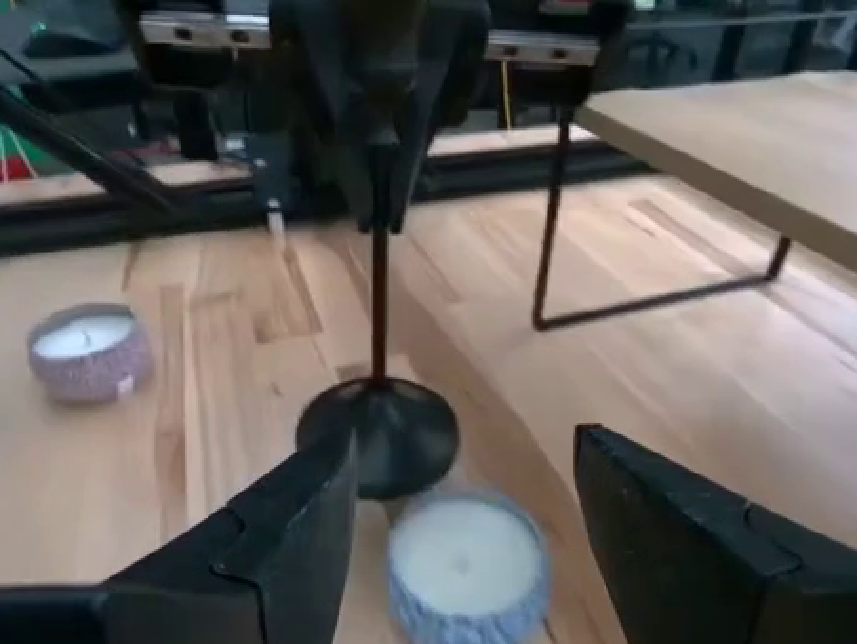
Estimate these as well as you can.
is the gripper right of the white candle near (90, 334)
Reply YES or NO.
YES

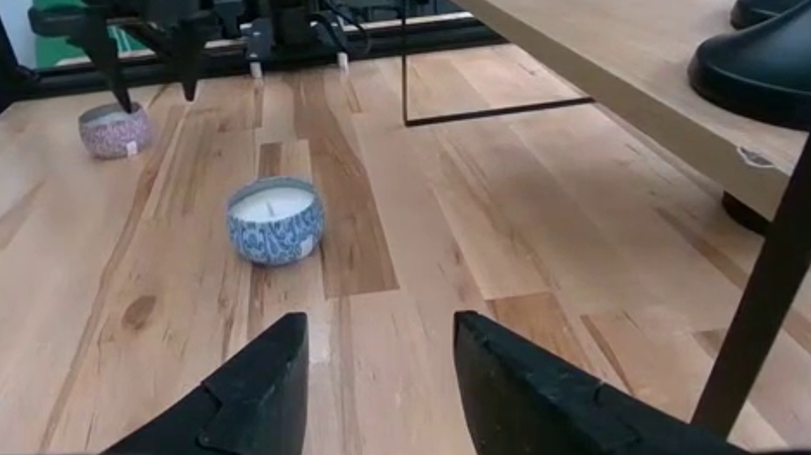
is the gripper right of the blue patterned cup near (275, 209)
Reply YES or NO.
YES

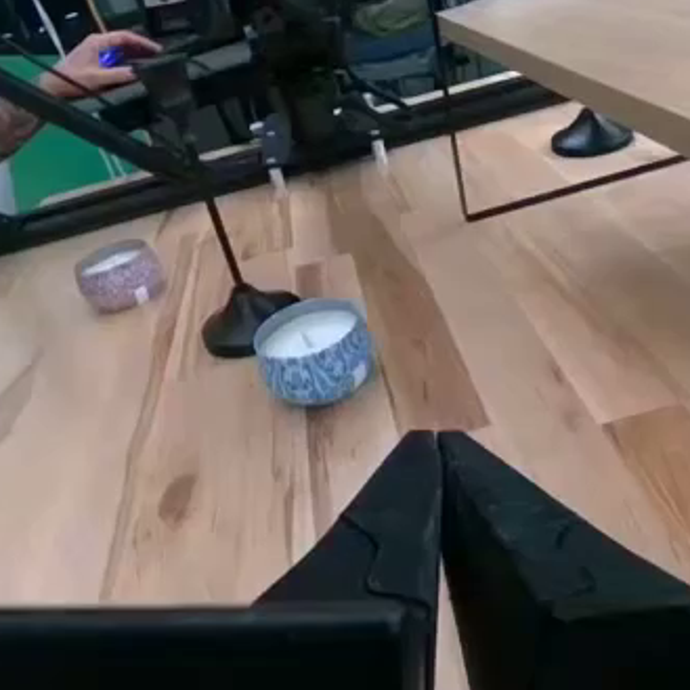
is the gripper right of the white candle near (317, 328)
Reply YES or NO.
YES

